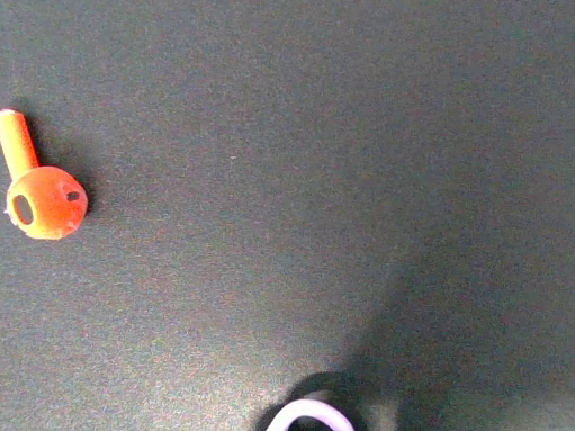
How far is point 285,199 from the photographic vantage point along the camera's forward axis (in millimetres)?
109

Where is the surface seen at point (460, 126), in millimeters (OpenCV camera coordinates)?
(36, -18, 98)

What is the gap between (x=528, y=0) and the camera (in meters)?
0.092

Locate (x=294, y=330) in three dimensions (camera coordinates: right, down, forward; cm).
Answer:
(0.2, 2.6, 11.2)

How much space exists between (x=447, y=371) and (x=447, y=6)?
7.8 centimetres

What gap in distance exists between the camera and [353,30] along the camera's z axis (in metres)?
0.101

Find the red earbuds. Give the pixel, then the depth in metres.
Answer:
[43,195], 0.108 metres

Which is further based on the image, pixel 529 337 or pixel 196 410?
pixel 196 410

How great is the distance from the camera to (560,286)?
96mm

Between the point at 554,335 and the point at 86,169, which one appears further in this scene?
the point at 86,169

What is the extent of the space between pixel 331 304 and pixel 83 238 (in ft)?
0.203

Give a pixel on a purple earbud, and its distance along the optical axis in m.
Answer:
(314, 407), 0.108 m

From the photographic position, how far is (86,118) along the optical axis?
0.118 metres

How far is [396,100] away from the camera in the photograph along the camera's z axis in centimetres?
10.1

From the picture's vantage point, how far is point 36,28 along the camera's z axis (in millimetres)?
119

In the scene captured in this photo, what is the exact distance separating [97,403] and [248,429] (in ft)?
0.129

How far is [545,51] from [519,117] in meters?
0.014

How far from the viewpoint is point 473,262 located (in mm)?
100
